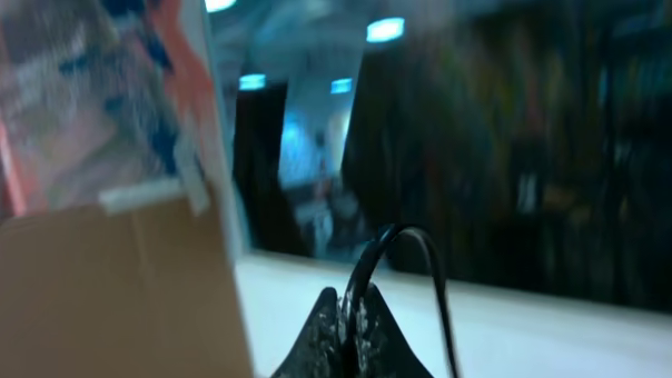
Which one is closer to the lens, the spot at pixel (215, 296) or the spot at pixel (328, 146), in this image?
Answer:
The spot at pixel (328, 146) is closer to the camera.
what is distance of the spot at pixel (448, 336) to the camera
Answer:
596 mm, roughly.
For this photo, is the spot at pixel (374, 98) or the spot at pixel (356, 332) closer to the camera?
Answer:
It's the spot at pixel (356, 332).
